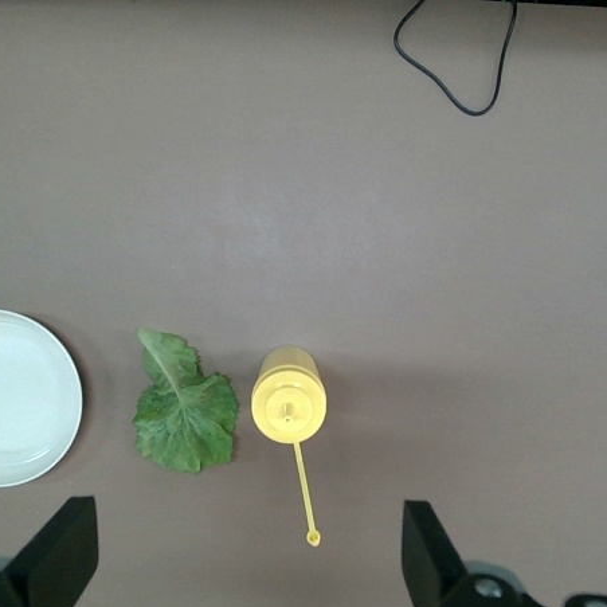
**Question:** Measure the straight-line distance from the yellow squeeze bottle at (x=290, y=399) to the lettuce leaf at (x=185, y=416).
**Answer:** The distance from the yellow squeeze bottle at (x=290, y=399) to the lettuce leaf at (x=185, y=416) is 20.3 cm.

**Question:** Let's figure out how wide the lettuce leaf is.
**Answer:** The lettuce leaf is roughly 11.2 cm across.

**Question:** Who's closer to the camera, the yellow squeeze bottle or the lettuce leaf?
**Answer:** Of the yellow squeeze bottle and the lettuce leaf, the shallower in depth is the yellow squeeze bottle.

